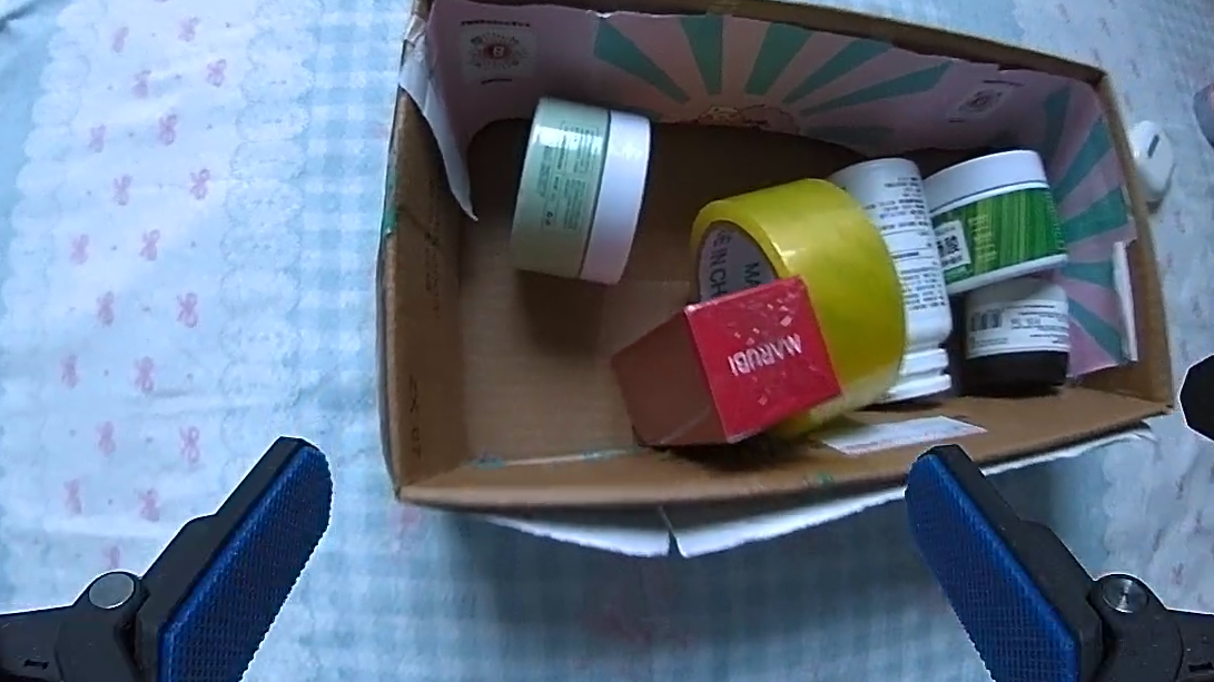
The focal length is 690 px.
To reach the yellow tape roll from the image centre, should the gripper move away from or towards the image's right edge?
Towards.

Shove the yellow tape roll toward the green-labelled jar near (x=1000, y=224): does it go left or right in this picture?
Right.

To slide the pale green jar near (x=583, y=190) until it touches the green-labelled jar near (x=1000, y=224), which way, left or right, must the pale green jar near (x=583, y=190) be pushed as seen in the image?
Right.

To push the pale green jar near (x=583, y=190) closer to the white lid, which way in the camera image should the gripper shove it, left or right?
Right.

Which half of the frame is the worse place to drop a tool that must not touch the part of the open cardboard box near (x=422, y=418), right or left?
Left.

